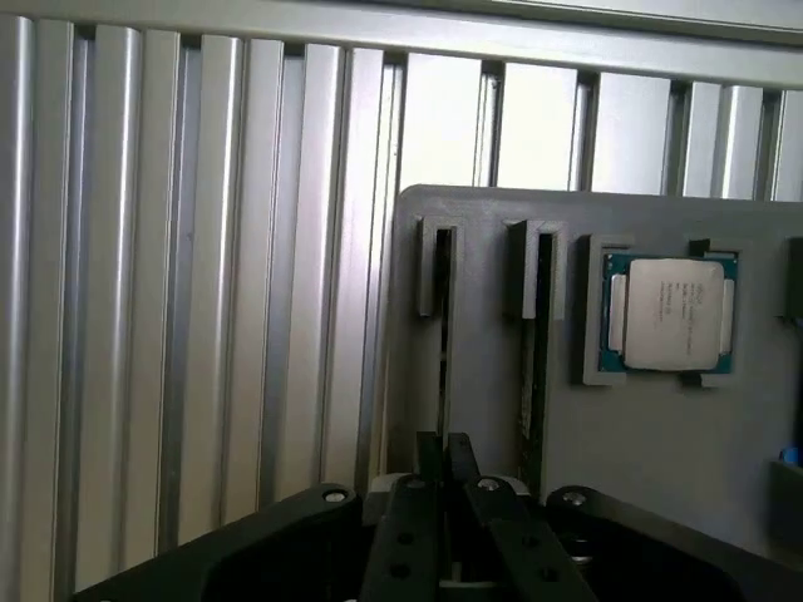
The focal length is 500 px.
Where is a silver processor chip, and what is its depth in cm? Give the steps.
Pixel: (673, 320)
Opposite edges: (671, 371), (676, 259)
Apparent size = sqrt((676 - 671)**2 + (371 - 259)**2) = 112 px
Actual size ~ 4.2 cm
Distance from the camera = focal length * actual size / apparent size = 500 * 4.2 / 112 = 18.8 cm
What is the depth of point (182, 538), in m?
0.197
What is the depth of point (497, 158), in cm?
20.0
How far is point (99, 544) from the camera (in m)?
0.195
